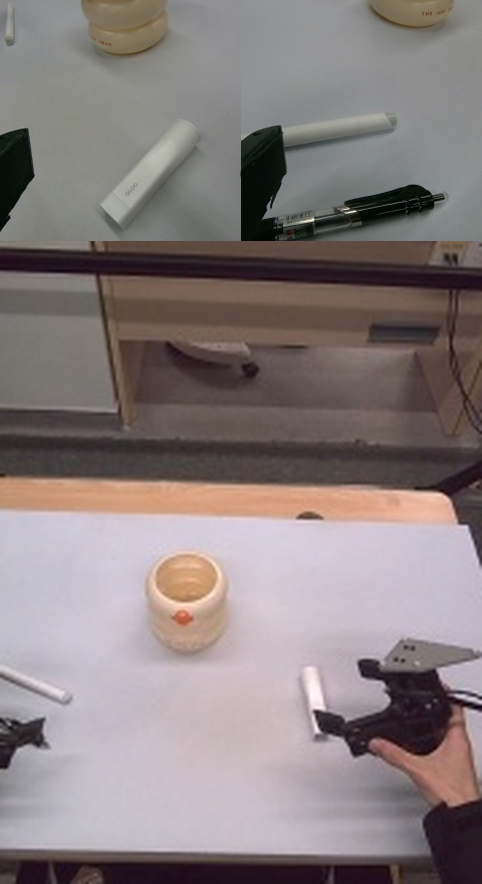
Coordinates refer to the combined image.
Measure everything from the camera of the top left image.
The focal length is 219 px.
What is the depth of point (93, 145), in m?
0.194
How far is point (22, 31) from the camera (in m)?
0.360
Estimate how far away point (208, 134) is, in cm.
18.1
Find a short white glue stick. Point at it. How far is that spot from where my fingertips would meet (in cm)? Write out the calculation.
Where the fingertips would meet: pixel (133, 132), depth ≈ 11.2 cm
Short white glue stick: pixel (150, 174), depth ≈ 15.5 cm
Ahead = object depth − fingertip depth = 15.5 − 11.2 = 4.3 cm
Right of the fingertips ≈ 1.5 cm
Down from the fingertips ≈ 3.2 cm
Total distance = √(ahead² + right² + down²) = √(4.3² + 1.5² + 3.2²) = 5.6 cm
